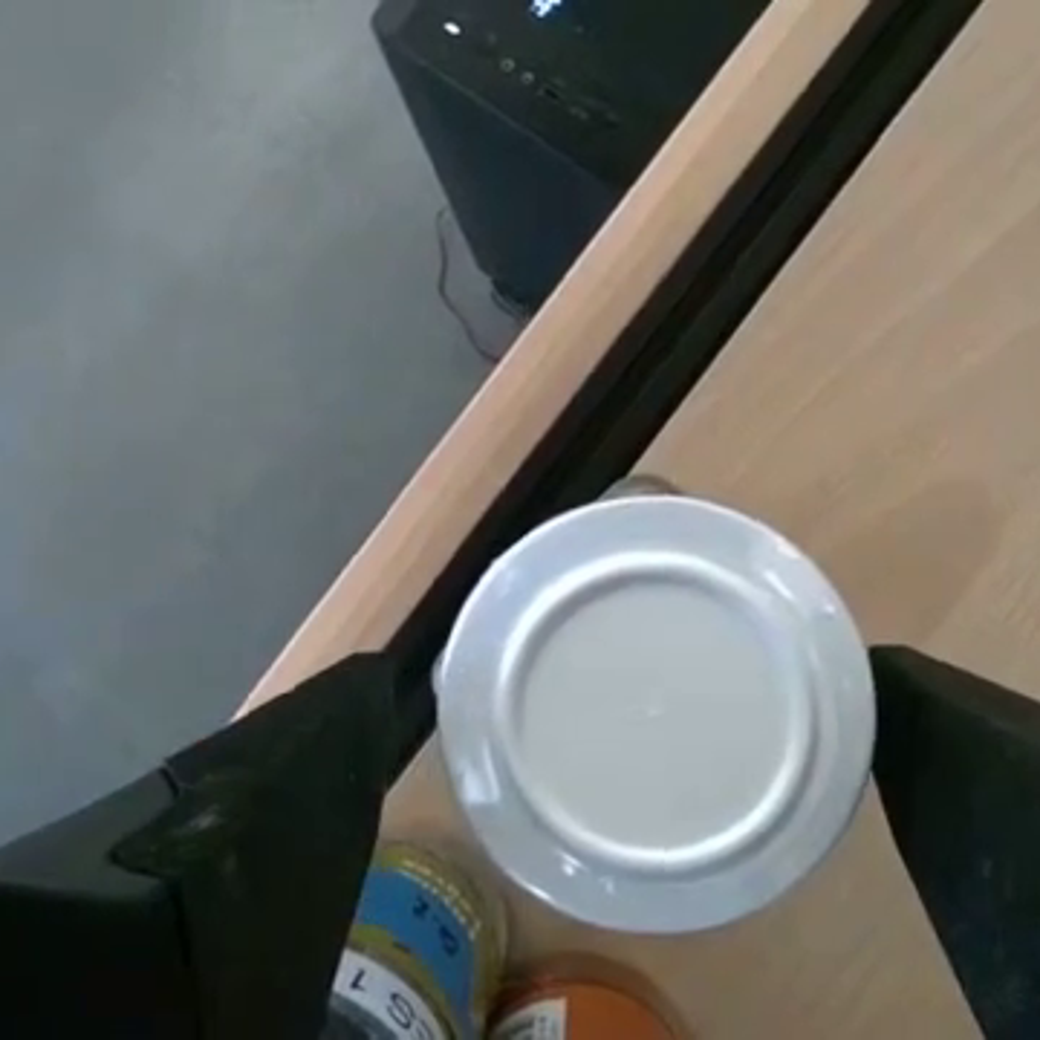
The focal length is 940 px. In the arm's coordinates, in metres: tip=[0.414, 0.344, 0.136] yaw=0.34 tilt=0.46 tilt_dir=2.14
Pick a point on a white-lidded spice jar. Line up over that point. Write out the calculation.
White-lidded spice jar: at (657, 712)
Where the gripper would land: (618, 691)
Gap right in the picture: about 0.004 m
Gap up in the picture: about 0.000 m
Picture right, in the arm's axes = (cos(yaw), sin(yaw)) = (cos(0.34), sin(0.34)) = (0.943, 0.333)
Picture up, in the arm's axes = (-sin(yaw), cos(yaw)) = (-0.333, 0.943)
Move = gap right * picture right + gap up * picture up = 0.004 * (0.943, 0.333) + 0.000 * (-0.333, 0.943) = (0.004, 0.001) m
Target = tip + move = (0.414, 0.344) + (0.004, 0.001) = (0.418, 0.345) m
Distance to move = sqrt(0.004^2 + 0.001^2) = 0.004 m
Lined up before moving (within 0.02 m)? 0.004 < 0.02, so yes
